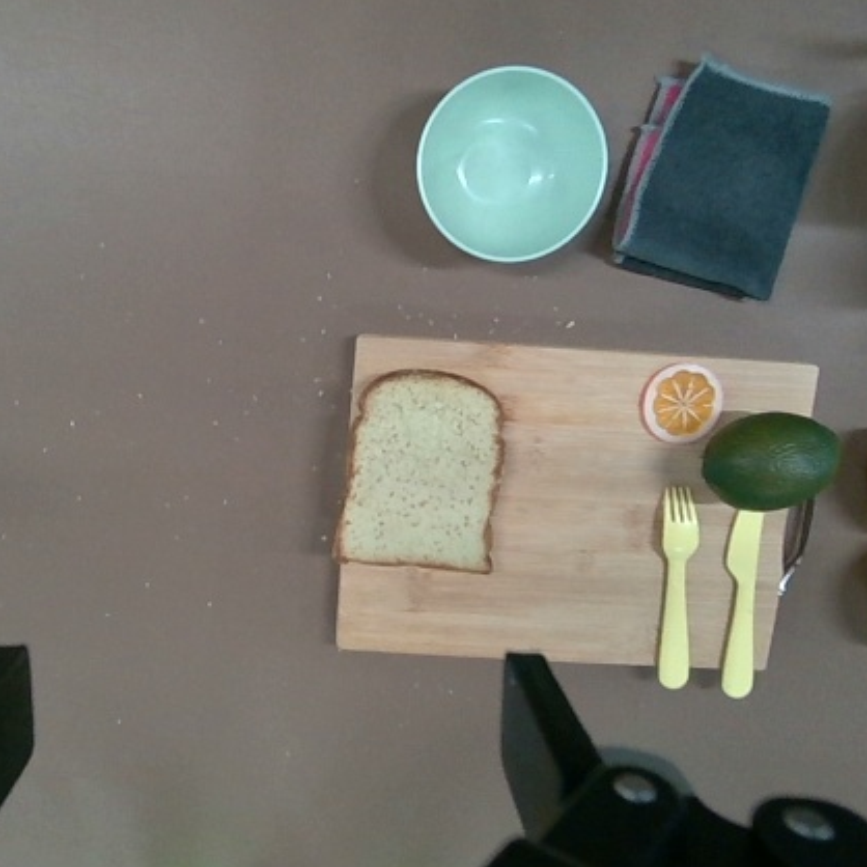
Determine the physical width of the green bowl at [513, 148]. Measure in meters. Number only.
0.117
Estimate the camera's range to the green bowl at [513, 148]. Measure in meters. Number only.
0.533
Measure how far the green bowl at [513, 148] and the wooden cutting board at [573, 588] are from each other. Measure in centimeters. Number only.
32.0
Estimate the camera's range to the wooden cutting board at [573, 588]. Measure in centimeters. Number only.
59.3
